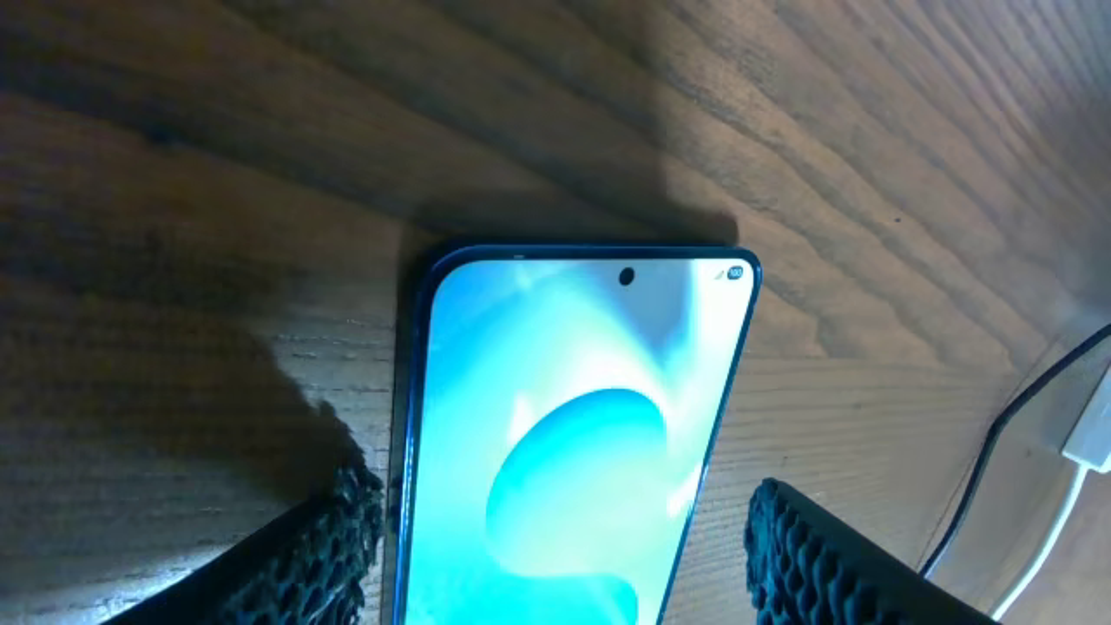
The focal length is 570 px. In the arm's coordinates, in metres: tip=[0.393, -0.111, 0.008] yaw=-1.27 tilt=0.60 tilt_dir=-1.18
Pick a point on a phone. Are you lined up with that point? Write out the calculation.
Phone: at (573, 433)
Where the gripper would land if lowered vertically: (519, 475)
Gap right in the image ≈ 0.012 m
Gap up in the image ≈ 0.006 m
Image right, in the arm's axes = (cos(yaw), sin(yaw)) = (cos(-1.27), sin(-1.27)) = (0.296, -0.955)
Image up, in the arm's axes = (-sin(yaw), cos(yaw)) = (0.955, 0.296)
Move = gap right × image right + gap up × image up = 0.012 × (0.296, -0.955) + 0.006 × (0.955, 0.296) = (0.009, -0.010) m
Target = tip + move = (0.393, -0.111) + (0.009, -0.010) = (0.402, -0.121) m
Length of the move = √(0.009² + (-0.010)²) = 0.013 m
Lined up (within 0.02 m)? 0.013 < 0.02, so yes
